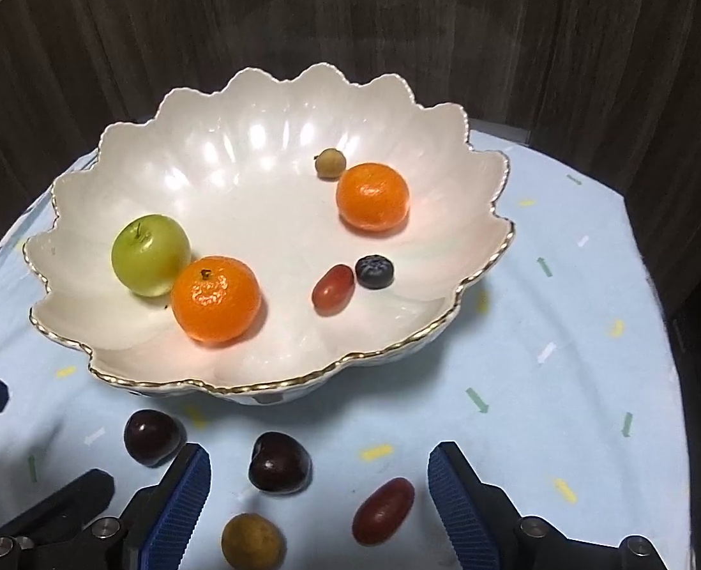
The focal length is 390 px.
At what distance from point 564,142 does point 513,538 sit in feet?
1.746

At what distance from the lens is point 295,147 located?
0.995 ft

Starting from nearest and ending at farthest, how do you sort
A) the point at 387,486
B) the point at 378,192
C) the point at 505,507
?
the point at 505,507
the point at 387,486
the point at 378,192

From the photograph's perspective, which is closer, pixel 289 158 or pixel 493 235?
pixel 493 235

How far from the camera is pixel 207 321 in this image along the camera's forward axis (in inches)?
7.28

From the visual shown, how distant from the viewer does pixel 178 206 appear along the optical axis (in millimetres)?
279

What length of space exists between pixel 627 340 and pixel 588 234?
0.093 meters

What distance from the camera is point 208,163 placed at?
29.5 centimetres

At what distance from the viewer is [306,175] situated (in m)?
0.295

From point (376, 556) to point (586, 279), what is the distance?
0.707 feet

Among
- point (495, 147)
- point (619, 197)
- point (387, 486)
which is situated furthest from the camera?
point (495, 147)

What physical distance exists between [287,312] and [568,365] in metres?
0.163

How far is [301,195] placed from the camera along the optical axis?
281mm

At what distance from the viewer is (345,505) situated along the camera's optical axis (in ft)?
0.512

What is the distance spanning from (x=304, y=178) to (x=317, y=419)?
0.605ft

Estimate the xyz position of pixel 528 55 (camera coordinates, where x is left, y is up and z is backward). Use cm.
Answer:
(-21.5, 28.3, -38.1)

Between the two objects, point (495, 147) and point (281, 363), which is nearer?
point (281, 363)

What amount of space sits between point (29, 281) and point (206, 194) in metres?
0.165

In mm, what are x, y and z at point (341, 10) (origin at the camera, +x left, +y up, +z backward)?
(2, 327, -383)

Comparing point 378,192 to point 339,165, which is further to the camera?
point 339,165

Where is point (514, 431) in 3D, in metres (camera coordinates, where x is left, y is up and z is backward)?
(-0.084, -0.070, -0.175)

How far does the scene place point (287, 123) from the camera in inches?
11.89

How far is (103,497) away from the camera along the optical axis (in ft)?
0.344
